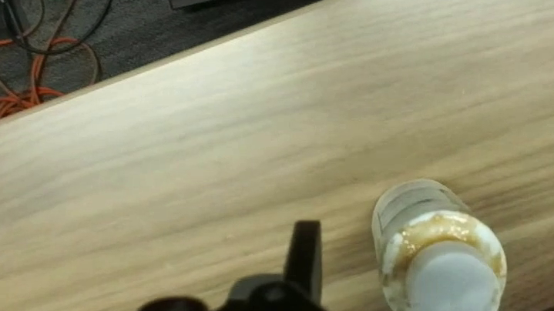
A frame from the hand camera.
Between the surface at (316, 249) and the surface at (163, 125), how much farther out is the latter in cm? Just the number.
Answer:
12.2
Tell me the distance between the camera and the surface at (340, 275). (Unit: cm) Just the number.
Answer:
25.9
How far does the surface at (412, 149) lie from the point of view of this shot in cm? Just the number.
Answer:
24.7
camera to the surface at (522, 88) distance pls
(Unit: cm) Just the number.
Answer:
23.7
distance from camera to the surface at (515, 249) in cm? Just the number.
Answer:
24.6
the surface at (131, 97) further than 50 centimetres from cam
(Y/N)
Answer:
N
